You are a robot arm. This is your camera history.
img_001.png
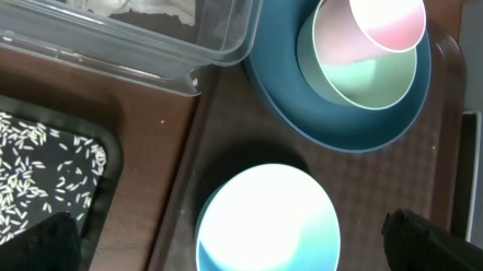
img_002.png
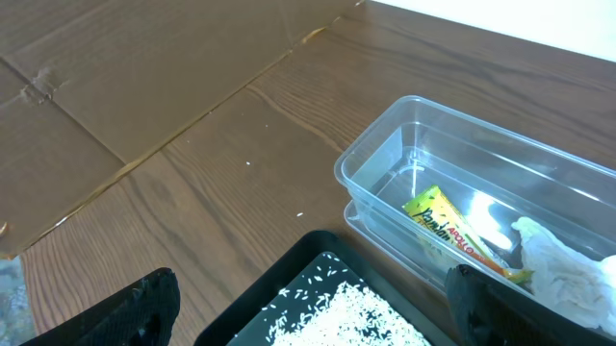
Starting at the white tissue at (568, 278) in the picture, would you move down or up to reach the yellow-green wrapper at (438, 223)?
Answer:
up
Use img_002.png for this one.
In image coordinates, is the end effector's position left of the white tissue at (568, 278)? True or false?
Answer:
true
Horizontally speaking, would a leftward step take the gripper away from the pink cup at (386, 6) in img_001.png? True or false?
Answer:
true
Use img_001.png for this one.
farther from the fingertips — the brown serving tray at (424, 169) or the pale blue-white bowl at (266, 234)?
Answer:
the brown serving tray
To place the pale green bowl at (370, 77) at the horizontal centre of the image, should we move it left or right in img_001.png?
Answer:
left
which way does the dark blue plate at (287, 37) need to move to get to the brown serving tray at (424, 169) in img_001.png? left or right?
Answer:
right
